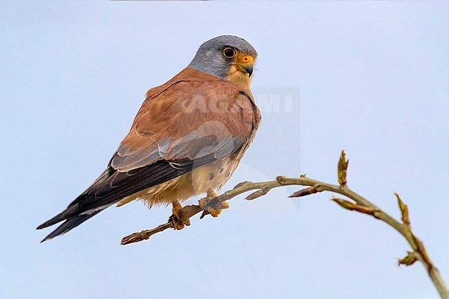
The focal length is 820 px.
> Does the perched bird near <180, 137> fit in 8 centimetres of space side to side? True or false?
False
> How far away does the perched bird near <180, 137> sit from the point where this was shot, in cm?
75.4 centimetres
